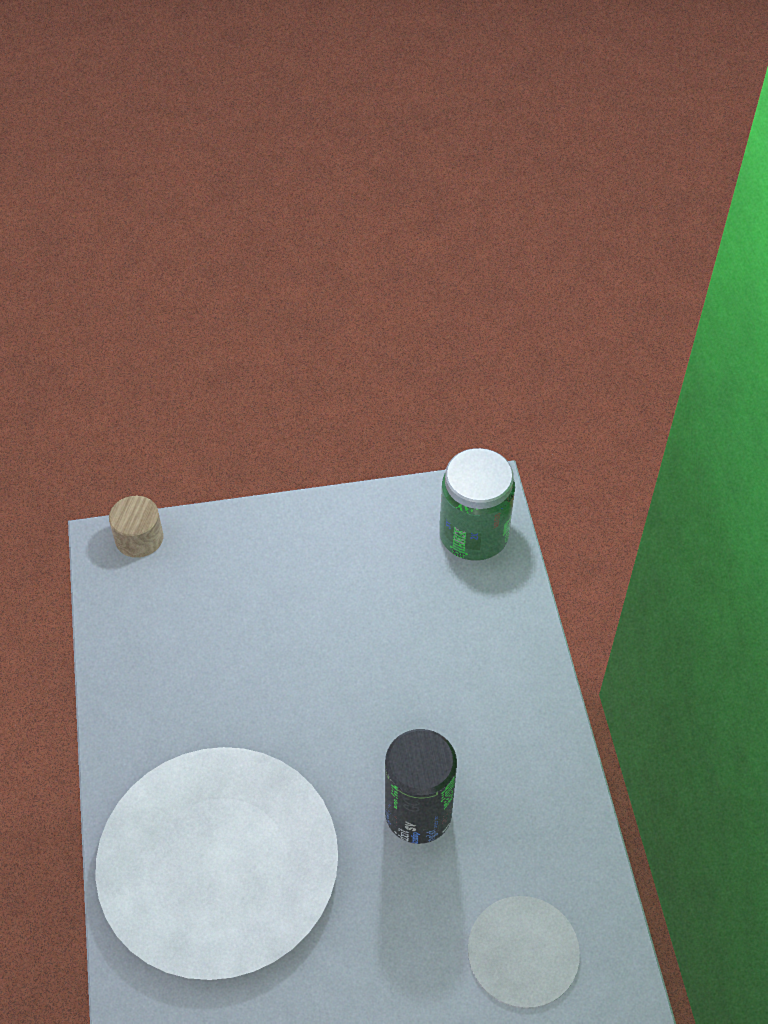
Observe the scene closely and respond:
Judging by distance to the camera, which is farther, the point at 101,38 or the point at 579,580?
the point at 101,38

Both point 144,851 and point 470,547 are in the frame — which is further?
point 470,547

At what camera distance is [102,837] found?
4.333 ft

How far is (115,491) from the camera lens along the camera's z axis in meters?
2.407

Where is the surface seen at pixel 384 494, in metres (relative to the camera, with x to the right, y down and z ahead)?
(0.001, -0.020, 1.581)

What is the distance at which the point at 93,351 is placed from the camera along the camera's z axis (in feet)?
8.527

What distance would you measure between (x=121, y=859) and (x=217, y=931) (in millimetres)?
117

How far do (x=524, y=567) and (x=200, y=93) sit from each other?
6.252ft

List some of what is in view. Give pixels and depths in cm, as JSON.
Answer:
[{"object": "cylinder", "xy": [136, 526], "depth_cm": 150.0}, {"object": "plate", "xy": [216, 863], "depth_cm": 131.9}]

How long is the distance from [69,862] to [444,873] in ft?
2.897

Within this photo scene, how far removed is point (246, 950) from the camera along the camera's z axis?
1.262 m

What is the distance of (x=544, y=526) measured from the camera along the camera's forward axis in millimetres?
2363

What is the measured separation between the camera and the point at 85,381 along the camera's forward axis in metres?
2.555

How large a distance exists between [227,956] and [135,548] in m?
0.466

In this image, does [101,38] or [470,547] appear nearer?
[470,547]

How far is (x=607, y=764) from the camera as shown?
2.103m

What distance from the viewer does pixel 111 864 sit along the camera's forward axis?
1.308 m

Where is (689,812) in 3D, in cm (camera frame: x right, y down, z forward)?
(39.4, 38.8, 177.0)
